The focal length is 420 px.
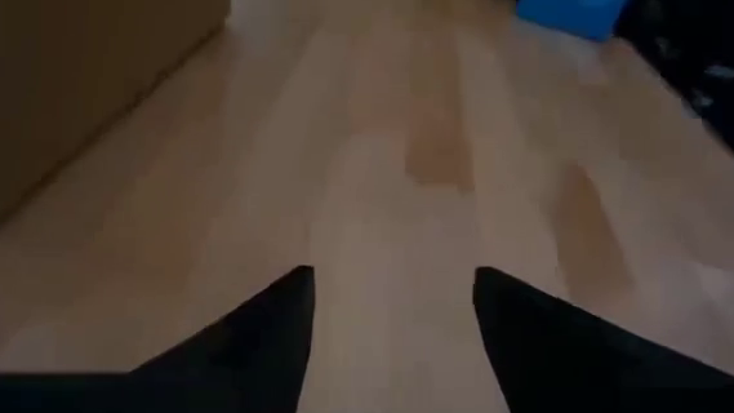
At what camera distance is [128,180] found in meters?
0.190

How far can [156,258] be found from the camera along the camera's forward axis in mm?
165

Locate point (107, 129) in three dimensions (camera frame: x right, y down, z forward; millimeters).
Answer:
(-135, -40, 211)

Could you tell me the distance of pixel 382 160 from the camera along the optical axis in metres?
0.249

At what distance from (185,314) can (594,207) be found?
9.52 inches

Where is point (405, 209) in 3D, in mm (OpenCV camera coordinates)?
(20, 2, 222)

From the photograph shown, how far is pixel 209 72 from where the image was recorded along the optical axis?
274 millimetres

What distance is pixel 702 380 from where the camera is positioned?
0.053 m

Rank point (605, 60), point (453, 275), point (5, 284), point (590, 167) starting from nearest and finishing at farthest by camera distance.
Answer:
1. point (5, 284)
2. point (453, 275)
3. point (590, 167)
4. point (605, 60)

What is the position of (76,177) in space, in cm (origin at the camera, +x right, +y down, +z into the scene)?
(-13.2, -1.3, 18.4)

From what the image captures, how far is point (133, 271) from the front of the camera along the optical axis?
15.8 centimetres

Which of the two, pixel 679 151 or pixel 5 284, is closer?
pixel 5 284

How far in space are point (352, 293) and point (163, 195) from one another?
9.8cm

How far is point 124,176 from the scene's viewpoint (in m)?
0.192

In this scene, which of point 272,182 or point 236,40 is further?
point 236,40

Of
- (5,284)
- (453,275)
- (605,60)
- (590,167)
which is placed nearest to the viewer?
(5,284)

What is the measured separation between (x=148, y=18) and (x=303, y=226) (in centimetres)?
14.5

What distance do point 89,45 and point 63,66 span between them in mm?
18

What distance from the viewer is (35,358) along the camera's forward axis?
0.422ft

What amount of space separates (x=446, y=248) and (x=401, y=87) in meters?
0.161

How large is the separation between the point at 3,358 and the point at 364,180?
16.7cm

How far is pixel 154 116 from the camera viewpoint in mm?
228
